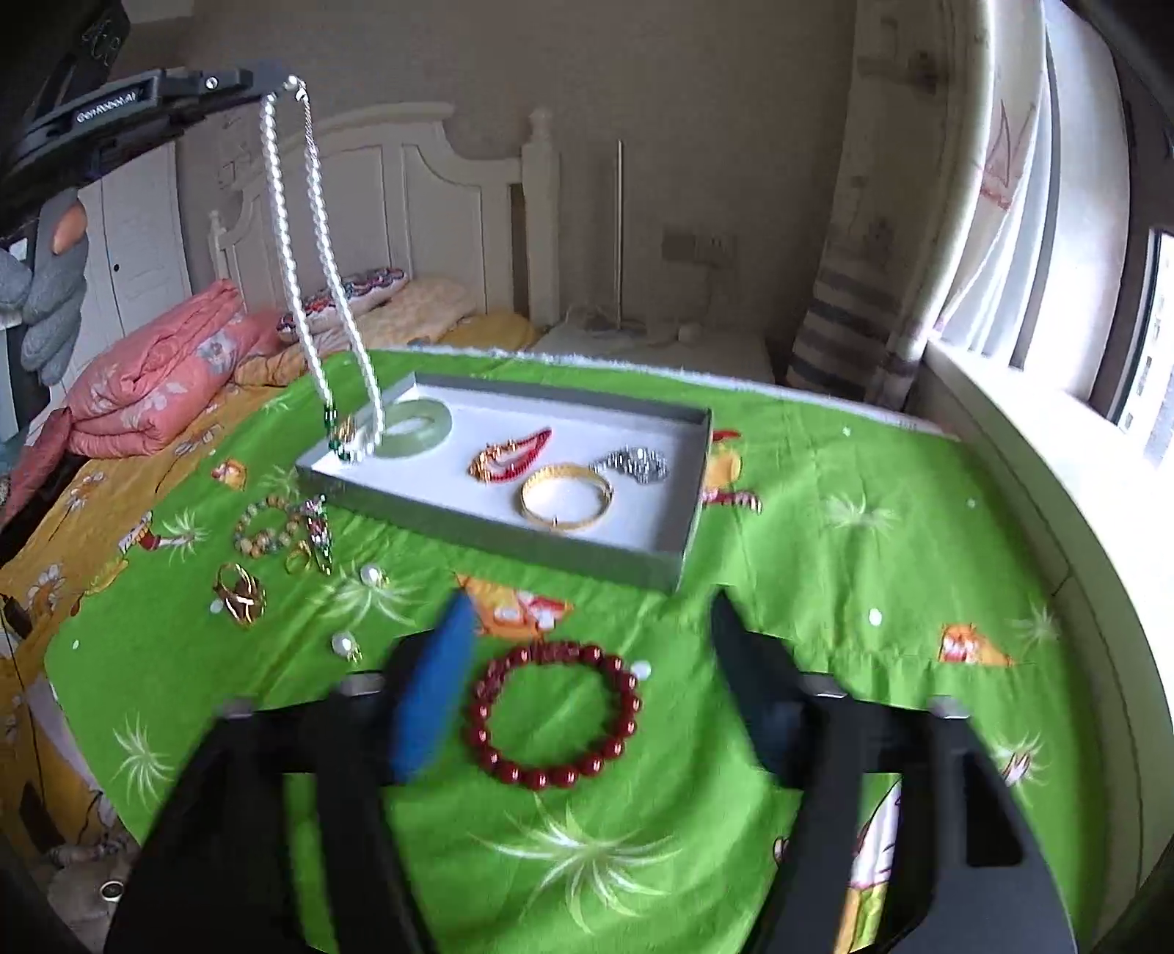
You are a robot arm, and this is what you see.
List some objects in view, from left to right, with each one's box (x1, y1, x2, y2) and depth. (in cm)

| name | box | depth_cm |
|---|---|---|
| gold ring | [213, 564, 265, 628] | 21.3 |
| colorful bead bracelet | [233, 495, 301, 558] | 25.9 |
| gold ring | [285, 540, 314, 574] | 26.1 |
| gray tray | [296, 374, 712, 592] | 27.9 |
| green jade bangle | [375, 398, 452, 458] | 36.6 |
| red bracelet | [468, 428, 552, 483] | 33.5 |
| gold bangle | [519, 464, 614, 533] | 32.3 |

